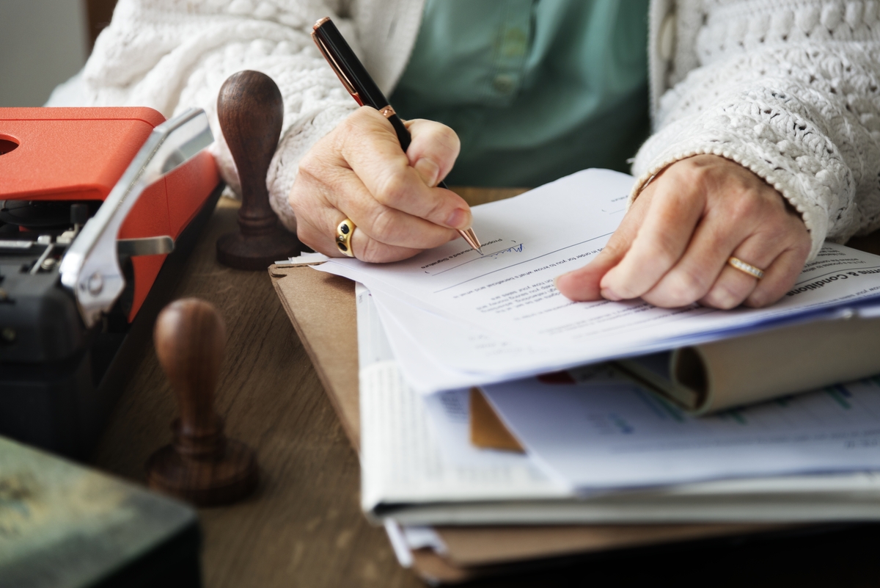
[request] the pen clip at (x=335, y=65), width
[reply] 0.4 cm
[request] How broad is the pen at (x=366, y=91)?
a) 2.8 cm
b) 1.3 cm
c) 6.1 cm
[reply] b
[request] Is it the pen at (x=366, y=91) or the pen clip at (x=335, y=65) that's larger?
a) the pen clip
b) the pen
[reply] b
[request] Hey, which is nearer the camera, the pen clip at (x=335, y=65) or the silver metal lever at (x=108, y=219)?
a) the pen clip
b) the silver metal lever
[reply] b
